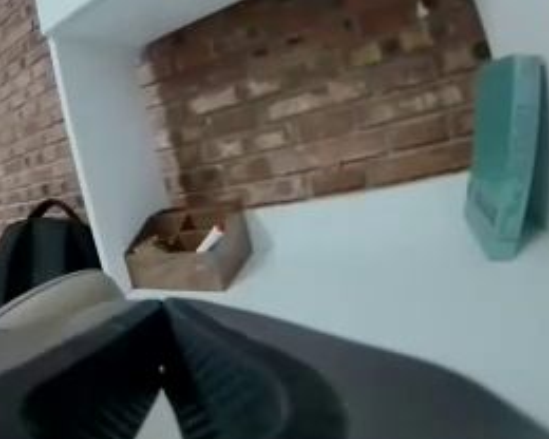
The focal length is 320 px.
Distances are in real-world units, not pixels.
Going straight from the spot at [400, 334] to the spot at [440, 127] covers 42.8 centimetres.
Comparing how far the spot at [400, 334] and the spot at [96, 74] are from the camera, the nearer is the spot at [400, 334].
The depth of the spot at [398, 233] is 60.5 centimetres.
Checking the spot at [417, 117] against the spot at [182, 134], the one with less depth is the spot at [417, 117].
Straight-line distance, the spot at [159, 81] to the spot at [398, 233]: 61.7 centimetres.
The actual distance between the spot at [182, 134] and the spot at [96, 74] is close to 26.4 centimetres.
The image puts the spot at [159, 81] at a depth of 69.0 centimetres.
